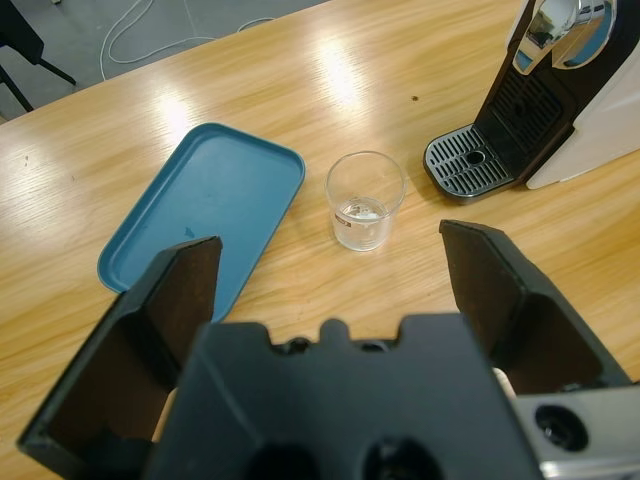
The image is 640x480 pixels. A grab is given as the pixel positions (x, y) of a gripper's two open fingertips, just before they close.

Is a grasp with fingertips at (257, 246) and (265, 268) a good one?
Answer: No

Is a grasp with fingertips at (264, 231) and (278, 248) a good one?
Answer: Yes

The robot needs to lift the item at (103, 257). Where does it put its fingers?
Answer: [[133, 193], [168, 200]]

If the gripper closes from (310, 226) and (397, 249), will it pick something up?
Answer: No

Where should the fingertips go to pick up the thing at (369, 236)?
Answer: [[319, 193], [411, 200]]

